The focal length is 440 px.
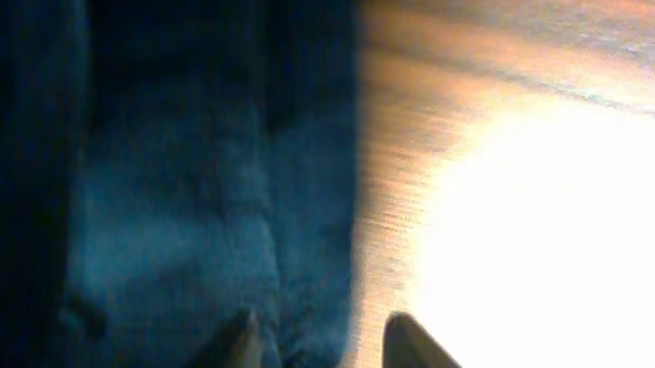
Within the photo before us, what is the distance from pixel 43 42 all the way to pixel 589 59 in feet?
0.405

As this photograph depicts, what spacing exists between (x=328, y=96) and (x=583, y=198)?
64 mm

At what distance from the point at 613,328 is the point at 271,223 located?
3.78 inches

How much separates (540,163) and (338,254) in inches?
2.20

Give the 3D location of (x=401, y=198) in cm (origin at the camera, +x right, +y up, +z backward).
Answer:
(1.9, -0.3, -11.1)

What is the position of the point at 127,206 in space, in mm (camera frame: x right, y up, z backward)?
(-56, -6, -122)

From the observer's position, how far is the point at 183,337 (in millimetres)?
136

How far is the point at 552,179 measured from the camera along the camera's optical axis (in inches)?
3.99

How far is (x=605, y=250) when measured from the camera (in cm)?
10.8

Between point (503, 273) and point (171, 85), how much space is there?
97 millimetres

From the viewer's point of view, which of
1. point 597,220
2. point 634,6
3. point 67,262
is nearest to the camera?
point 634,6

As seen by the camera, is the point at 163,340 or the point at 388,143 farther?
the point at 163,340

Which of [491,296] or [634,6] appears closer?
[634,6]

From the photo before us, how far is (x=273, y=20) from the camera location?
9.5 centimetres

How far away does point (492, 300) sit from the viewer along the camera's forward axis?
12.0 centimetres

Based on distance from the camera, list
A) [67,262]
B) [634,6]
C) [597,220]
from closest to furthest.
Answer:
[634,6], [597,220], [67,262]

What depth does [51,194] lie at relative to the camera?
120mm

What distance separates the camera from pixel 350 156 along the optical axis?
0.107 m

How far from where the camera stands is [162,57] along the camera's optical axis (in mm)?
103

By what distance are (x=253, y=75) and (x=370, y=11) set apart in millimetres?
30

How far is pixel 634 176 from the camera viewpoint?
0.320 feet

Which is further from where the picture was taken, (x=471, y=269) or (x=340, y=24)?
(x=471, y=269)

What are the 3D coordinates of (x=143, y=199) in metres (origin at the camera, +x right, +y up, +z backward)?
(-0.051, -0.004, -0.120)
